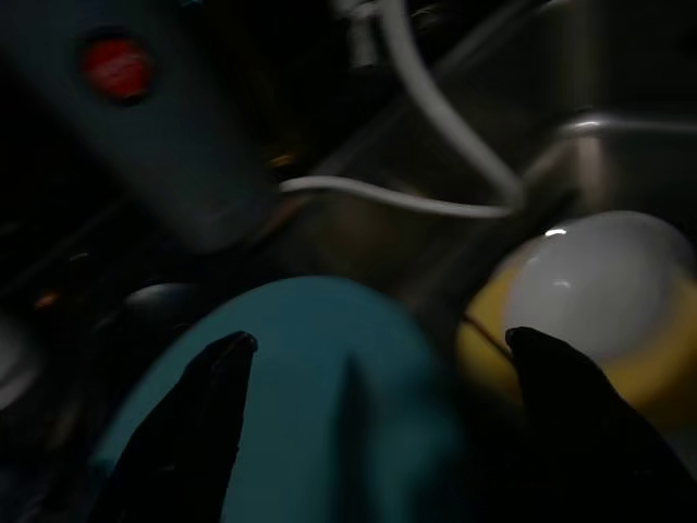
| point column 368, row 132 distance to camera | 44.3 centimeters |
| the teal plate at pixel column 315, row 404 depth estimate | 17.5 centimeters |
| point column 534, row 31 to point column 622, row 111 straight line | 16.3 centimeters |
